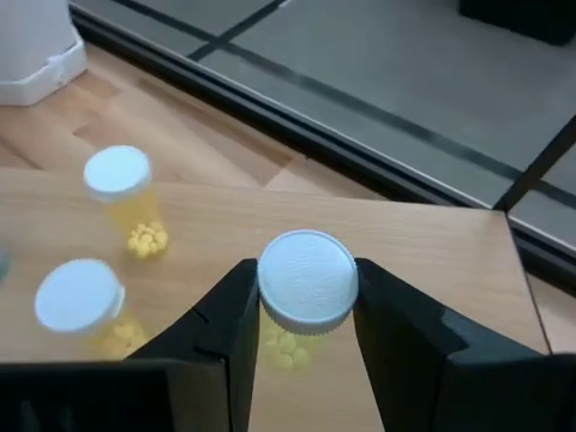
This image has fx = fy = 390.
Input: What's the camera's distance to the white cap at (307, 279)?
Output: Approximately 3.8 inches.
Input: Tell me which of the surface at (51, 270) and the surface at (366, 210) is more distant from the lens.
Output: The surface at (366, 210).
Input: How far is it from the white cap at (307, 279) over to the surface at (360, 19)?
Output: Approximately 93.2 inches.
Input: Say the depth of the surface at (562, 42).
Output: Approximately 83.1 inches.
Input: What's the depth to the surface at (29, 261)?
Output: Approximately 7.8 inches.
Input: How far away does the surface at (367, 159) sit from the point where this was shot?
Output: Approximately 11.6 inches.
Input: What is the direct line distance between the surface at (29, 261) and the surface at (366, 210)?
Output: Approximately 7.3 inches.
